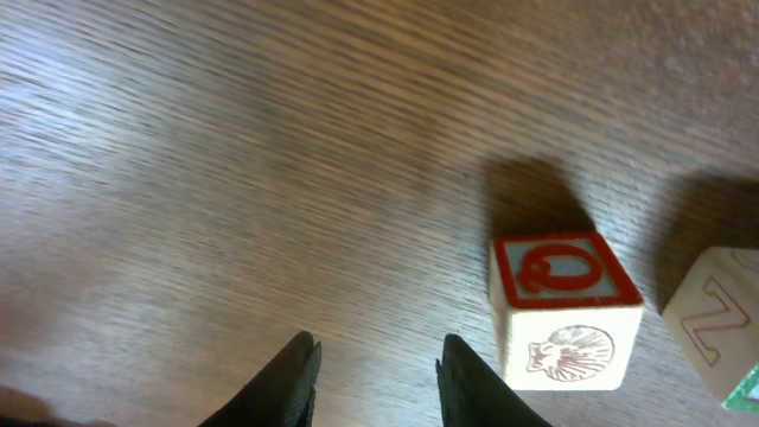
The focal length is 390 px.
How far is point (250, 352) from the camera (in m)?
0.155
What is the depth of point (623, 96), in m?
0.089
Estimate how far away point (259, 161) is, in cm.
10.9
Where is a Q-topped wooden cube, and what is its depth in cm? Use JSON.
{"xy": [557, 310], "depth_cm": 8.9}
